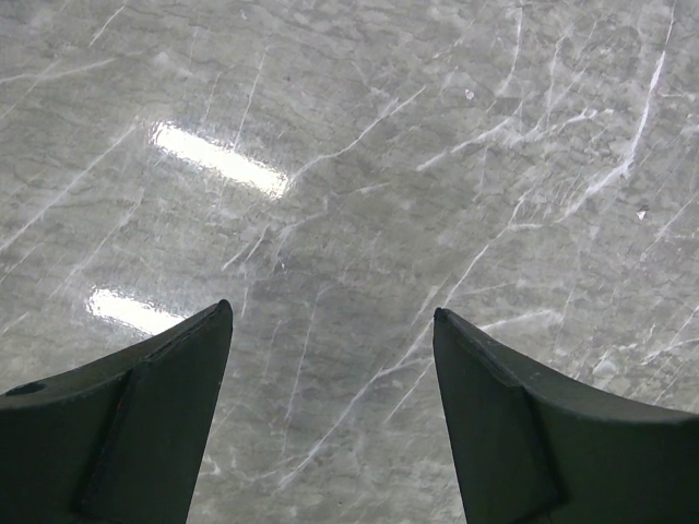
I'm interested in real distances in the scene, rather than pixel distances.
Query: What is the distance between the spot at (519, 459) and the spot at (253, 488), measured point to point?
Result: 0.272 metres
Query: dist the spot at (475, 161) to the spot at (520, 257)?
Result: 0.081 metres
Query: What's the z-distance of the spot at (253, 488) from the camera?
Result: 0.299 metres
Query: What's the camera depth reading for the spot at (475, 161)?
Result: 0.310 metres
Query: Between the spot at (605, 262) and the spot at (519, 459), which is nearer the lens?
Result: the spot at (519, 459)
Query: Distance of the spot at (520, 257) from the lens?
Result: 0.325 metres
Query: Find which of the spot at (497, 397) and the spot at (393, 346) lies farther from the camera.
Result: the spot at (393, 346)
